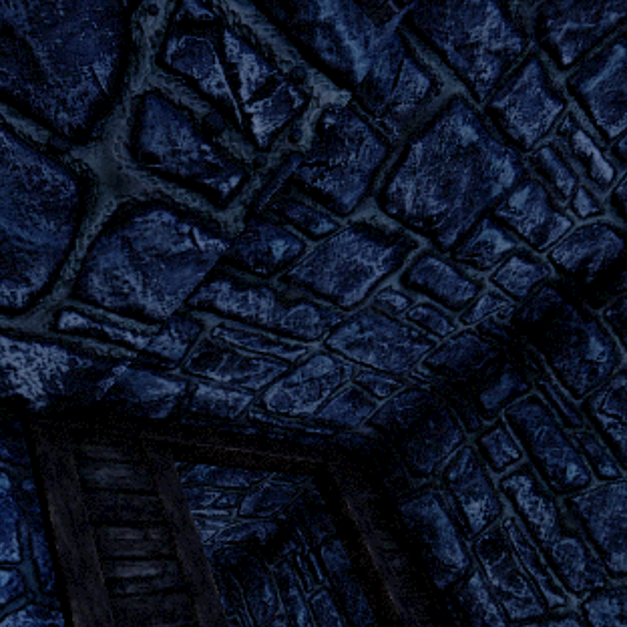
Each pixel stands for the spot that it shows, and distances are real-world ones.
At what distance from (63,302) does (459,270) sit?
234 centimetres

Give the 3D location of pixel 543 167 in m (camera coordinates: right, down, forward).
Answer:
(1.26, -0.75, 3.68)

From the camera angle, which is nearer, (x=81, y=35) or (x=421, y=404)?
(x=81, y=35)

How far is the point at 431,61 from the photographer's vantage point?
2911 mm

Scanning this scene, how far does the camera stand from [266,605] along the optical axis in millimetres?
5910

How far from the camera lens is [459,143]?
331 cm

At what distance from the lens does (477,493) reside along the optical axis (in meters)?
4.85

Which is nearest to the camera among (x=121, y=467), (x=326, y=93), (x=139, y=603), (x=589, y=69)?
(x=326, y=93)

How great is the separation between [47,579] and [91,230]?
1560 mm

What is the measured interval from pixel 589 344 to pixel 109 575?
3.59 meters

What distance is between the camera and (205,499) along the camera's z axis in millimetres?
5024

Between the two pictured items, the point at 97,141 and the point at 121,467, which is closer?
the point at 97,141

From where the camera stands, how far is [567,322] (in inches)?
189

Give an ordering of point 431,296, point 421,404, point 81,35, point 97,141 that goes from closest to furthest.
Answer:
point 81,35 < point 97,141 < point 431,296 < point 421,404

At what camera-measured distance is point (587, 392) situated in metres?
4.54

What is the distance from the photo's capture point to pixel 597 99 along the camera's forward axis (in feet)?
11.4

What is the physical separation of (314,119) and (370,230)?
91 centimetres

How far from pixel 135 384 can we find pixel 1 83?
73.5 inches

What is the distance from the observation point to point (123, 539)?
10.4ft

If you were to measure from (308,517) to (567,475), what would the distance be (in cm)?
246

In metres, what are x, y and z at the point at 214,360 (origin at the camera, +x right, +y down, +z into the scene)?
(-0.58, 0.30, 3.78)

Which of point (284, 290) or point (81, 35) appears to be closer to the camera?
point (81, 35)

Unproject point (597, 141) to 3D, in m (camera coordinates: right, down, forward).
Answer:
(1.55, -0.89, 3.70)
